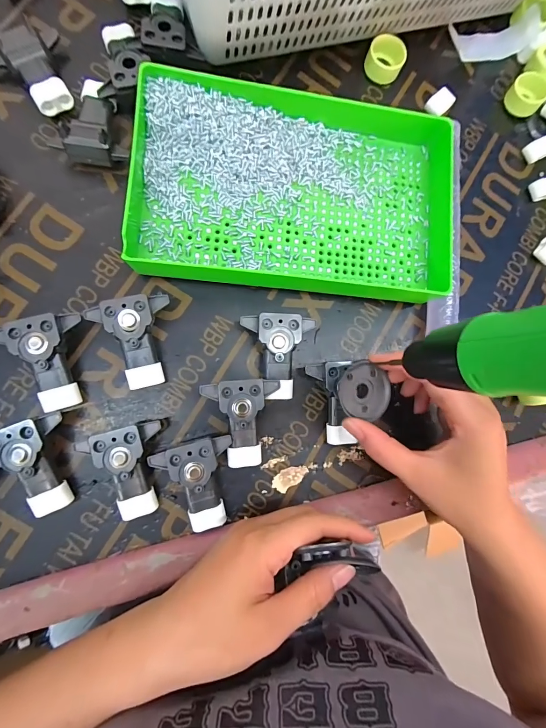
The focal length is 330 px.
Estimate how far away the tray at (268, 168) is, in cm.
26.8
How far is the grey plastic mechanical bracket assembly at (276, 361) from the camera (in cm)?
25.9
